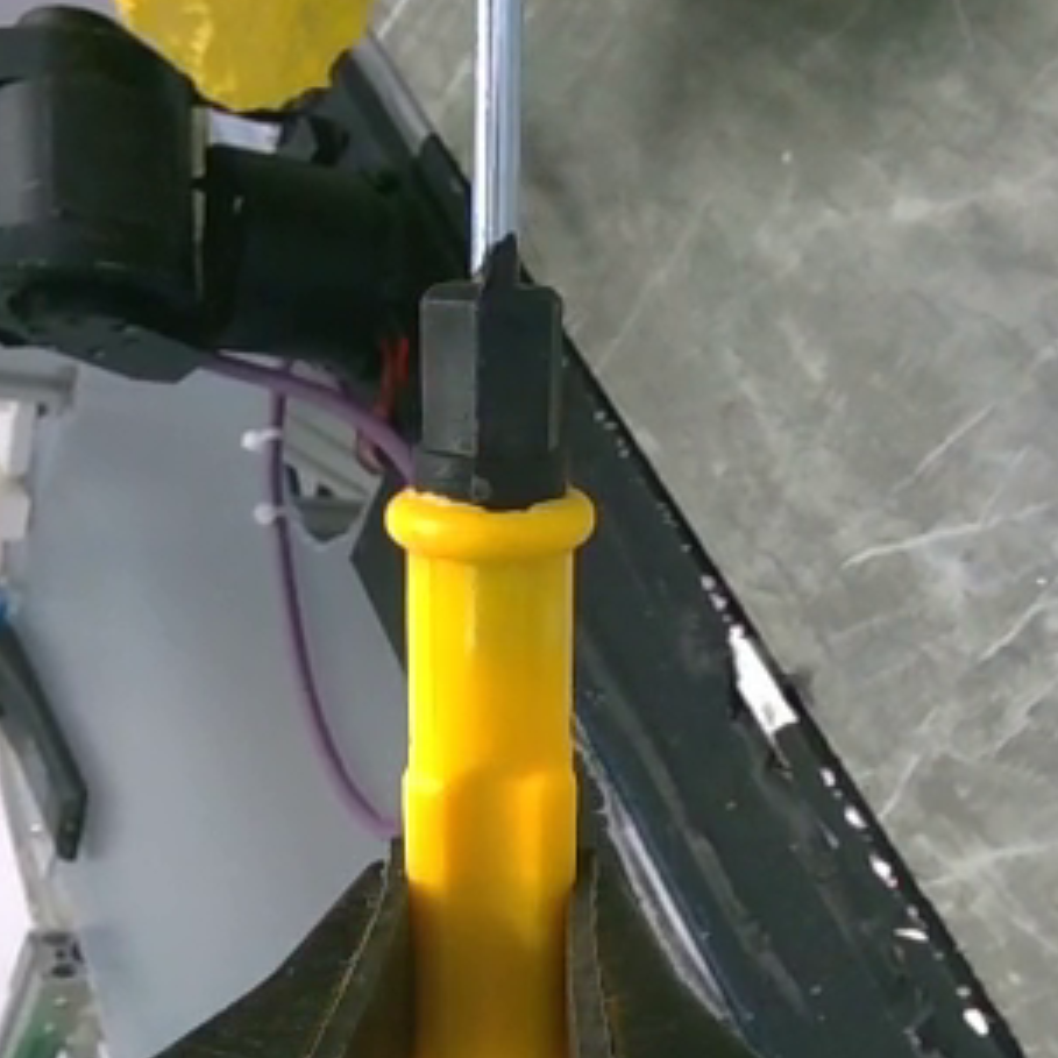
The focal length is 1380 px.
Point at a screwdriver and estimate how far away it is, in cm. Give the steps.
Pixel: (494, 529)
Endpoints: (406, 562), (570, 562)
Apparent size = 570 − 406 = 164 px
Actual size ≈ 1.5 cm
Depth = focal length × actual size ÷ apparent size = 1380 × 1.5 ÷ 164 = 12.6 cm
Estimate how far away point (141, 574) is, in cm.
67.2
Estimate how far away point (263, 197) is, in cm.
40.9
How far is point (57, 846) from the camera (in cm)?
75.6
